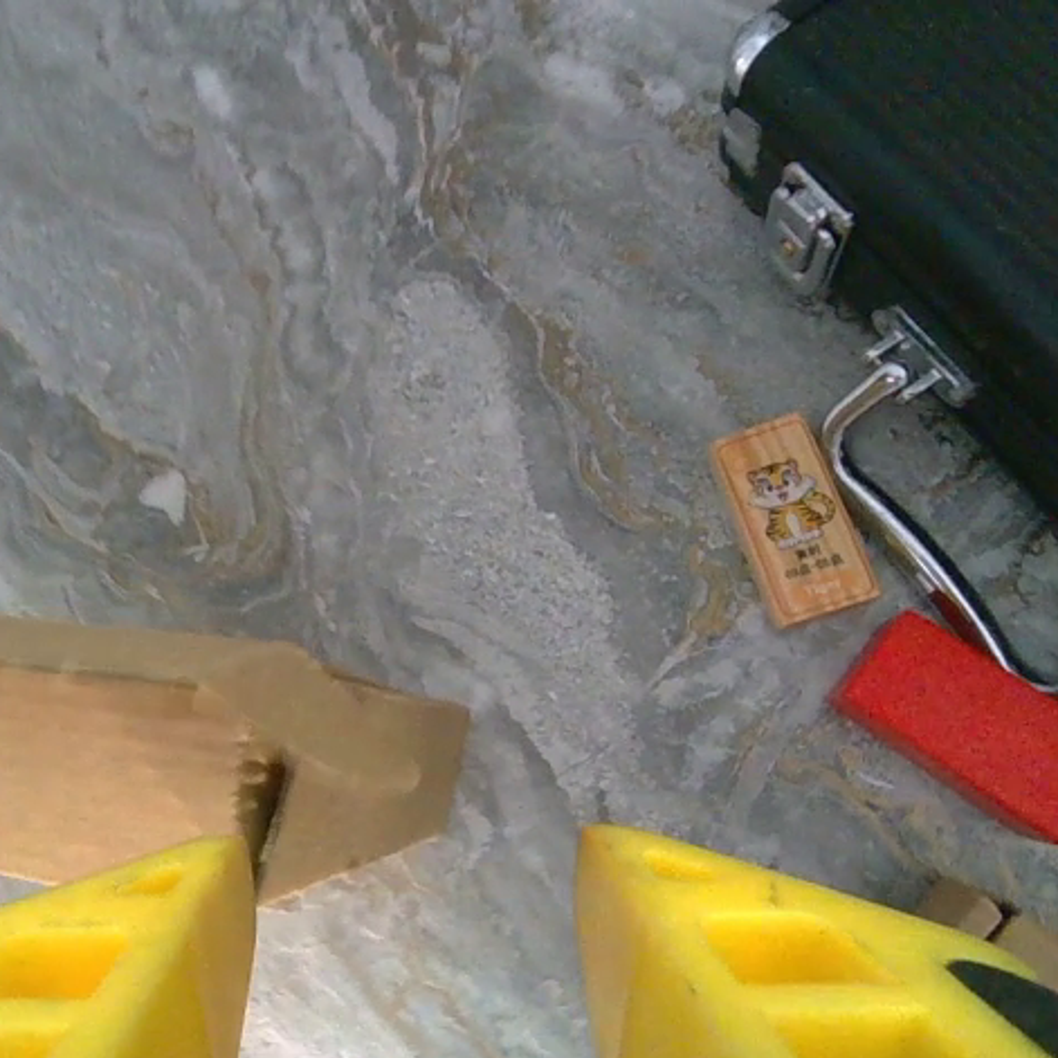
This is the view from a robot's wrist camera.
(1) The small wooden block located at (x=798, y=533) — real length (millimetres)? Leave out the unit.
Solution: 59
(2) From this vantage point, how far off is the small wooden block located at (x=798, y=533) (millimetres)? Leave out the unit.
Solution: 256
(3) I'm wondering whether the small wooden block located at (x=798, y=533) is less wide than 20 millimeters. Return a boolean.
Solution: False
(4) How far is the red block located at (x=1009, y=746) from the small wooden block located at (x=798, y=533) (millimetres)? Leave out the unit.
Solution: 75
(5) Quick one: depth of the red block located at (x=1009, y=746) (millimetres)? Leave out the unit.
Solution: 216
